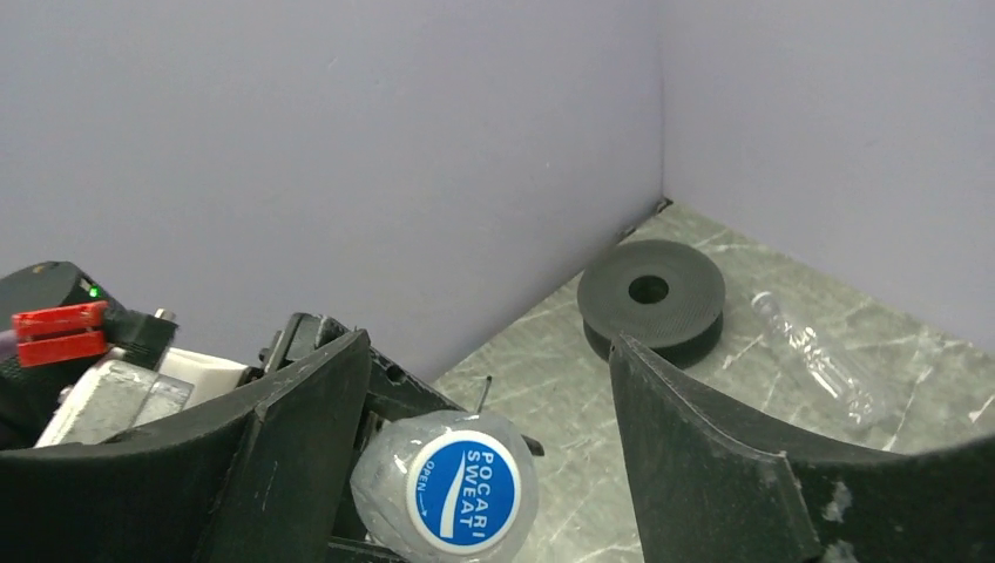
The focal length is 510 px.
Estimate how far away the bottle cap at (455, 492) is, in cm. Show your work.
Actual span ≈ 2.8 cm
Edge pixels: (406, 492), (520, 492)
Apparent span = 520 − 406 = 114 px
Depth = focal length × actual span / apparent span = 510 × 2.8 / 114 = 12.5 cm
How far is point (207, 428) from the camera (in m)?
0.08
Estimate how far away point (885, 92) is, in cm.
54.5
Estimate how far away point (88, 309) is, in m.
0.15
